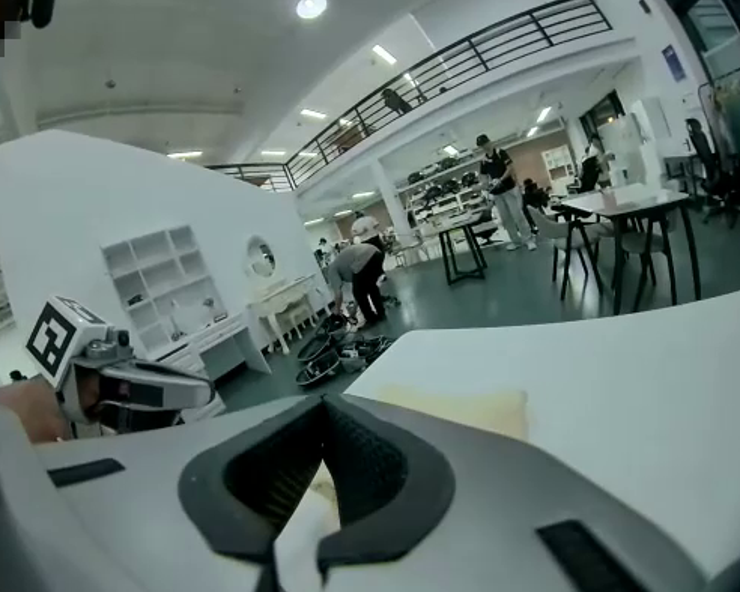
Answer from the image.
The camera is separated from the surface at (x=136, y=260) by 4.9 ft.
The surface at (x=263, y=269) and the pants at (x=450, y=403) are 10.2 ft apart.
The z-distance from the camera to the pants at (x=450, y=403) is 1.3 ft.
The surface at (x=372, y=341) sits 6.9 ft from the camera.
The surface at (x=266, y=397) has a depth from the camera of 6.1 ft.
